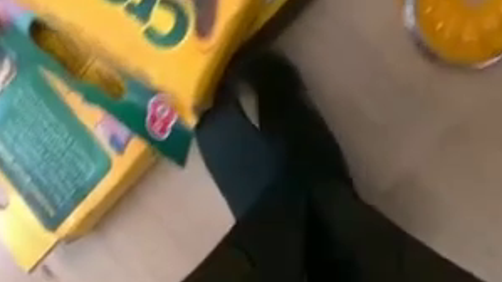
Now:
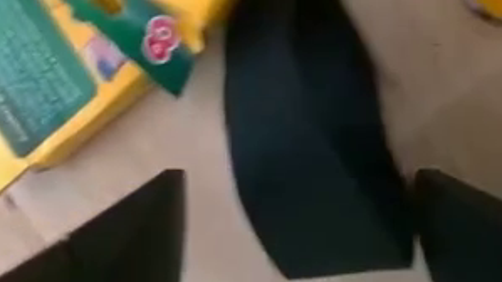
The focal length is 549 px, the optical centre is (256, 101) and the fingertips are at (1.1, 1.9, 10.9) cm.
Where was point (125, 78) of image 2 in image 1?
[133, 151]
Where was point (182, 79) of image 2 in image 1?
[184, 151]
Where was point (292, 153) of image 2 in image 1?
[284, 211]
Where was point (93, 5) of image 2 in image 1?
[99, 90]
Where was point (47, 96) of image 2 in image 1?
[69, 173]
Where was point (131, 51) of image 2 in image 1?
[137, 127]
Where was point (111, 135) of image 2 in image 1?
[129, 204]
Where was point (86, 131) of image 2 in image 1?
[106, 202]
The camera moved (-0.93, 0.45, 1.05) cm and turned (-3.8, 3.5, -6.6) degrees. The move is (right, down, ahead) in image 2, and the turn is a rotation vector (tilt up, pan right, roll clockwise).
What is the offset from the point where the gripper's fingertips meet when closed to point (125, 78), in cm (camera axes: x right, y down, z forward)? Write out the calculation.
Match in image 1: (133, 151)
Lens distortion: small
With the camera's turn undone = (133, 151) rotated by (3.8, -3.5, 6.6) degrees = (95, 98)
Parallax in x = 95 − 125 = -30 px
Pixels from centre = 95 − 256 = -161 px
Depth = (focal length × move right − pixels from centre × move ahead) ÷ parallax = (549 × (-0.93) − (-161) × 1.05) ÷ (-30) = (-510.57 − (-169.05)) ÷ (-30) = -341.52 ÷ (-30) = 11.4 cm
Right of the camera = (x − centre x) × depth ÷ focal length = (125 − 256) × 11.4 ÷ 549 = -2.7 cm
Down from the camera = (y − centre y) × depth ÷ focal length = (78 − 101) × 11.4 ÷ 549 = -0.5 cm
From the fingertips = (right, down, depth) − fingertips = (-2.7, -0.5, 11.4) − (1.1, 1.9, 10.9) = (-3.8, -2.4, 0.5) cm
Between the fingers? no
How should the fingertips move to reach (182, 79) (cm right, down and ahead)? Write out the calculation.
Match in image 1: (184, 151)
Lens distortion: small
With the camera's turn undone = (184, 151) rotated by (3.8, -3.5, 6.6) degrees = (147, 104)
Parallax in x = 147 − 182 = -35 px
Pixels from centre = 147 − 256 = -109 px
Depth = (focal length × move right − pixels from centre × move ahead) ÷ parallax = (549 × (-0.93) − (-109) × 1.05) ÷ (-35) = (-510.57 − (-114.45)) ÷ (-35) = -396.12 ÷ (-35) = 11.3 cm
Right of the camera = (x − centre x) × depth ÷ focal length = (182 − 256) × 11.3 ÷ 549 = -1.5 cm
Down from the camera = (y − centre y) × depth ÷ focal length = (79 − 101) × 11.3 ÷ 549 = -0.5 cm
From the fingertips = (right, down, depth) − fingertips = (-1.5, -0.5, 11.3) − (1.1, 1.9, 10.9) = (-2.6, -2.4, 0.4) cm
Between the fingers? no
